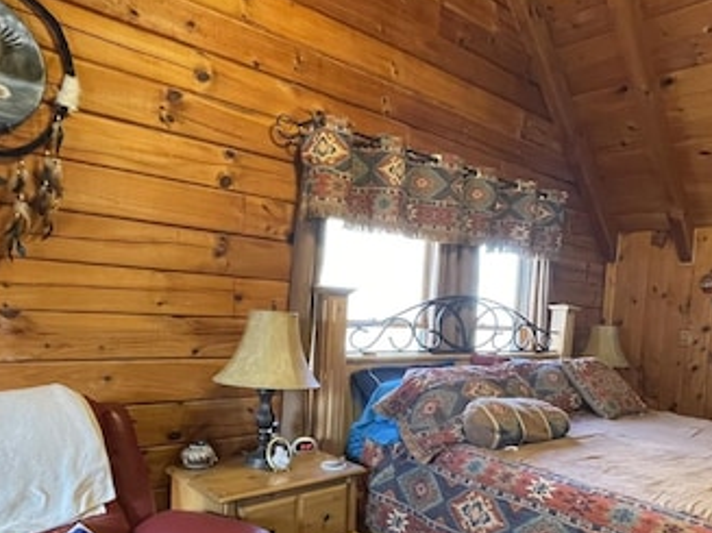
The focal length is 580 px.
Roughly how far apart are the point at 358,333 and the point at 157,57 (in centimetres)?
153

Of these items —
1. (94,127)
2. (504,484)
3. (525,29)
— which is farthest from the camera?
(525,29)

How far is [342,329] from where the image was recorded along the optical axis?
2667 mm

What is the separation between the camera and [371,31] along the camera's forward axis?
3.06 m

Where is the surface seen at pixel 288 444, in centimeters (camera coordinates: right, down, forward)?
(-28, 77, 240)

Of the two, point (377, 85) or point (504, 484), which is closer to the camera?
point (504, 484)

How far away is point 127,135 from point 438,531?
1881 millimetres

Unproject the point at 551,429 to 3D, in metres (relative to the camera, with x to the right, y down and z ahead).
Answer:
(0.85, 0.71, 2.33)

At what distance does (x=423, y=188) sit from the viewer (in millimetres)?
3168

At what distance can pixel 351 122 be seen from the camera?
2944 millimetres

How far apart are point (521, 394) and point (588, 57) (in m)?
2.15

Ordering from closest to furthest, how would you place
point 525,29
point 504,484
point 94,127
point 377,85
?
point 504,484 < point 94,127 < point 377,85 < point 525,29

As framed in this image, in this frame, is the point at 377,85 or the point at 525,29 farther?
the point at 525,29

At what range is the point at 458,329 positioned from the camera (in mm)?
3473

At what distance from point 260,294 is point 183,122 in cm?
75

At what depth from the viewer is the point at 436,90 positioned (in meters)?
3.33

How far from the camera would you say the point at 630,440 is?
2425 millimetres

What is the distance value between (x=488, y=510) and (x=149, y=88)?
79.0 inches

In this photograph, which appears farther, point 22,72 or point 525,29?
point 525,29

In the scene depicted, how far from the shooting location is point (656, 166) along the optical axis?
3.65 m

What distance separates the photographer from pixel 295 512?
210cm

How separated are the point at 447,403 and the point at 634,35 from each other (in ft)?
7.44

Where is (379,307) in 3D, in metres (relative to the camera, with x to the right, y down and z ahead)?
(0.15, 0.25, 3.20)
